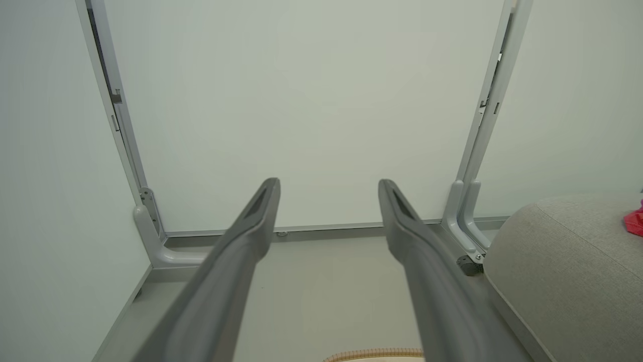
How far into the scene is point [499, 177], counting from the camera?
Around 0.833 metres.
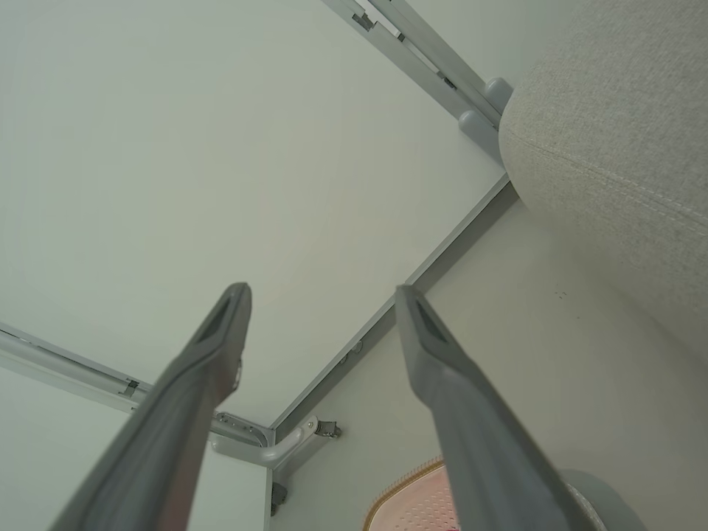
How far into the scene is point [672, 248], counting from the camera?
Around 0.229 metres.
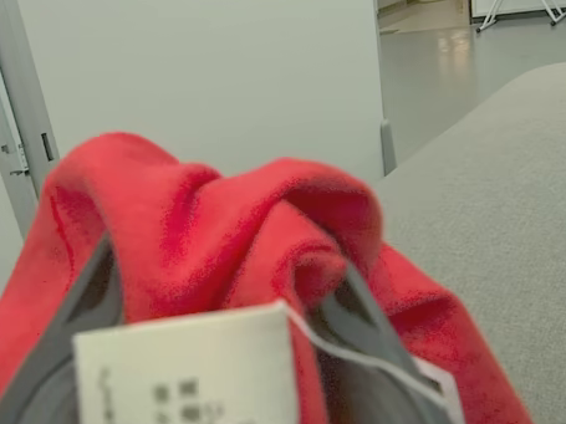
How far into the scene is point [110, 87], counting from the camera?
Around 0.777 metres.
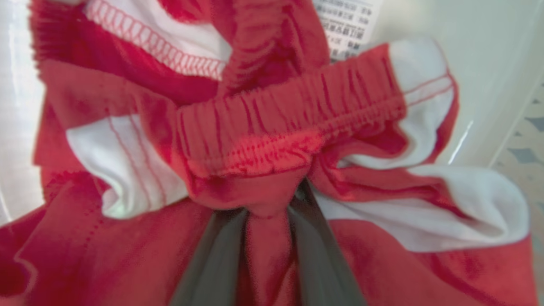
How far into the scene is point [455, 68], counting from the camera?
Around 0.102 metres.
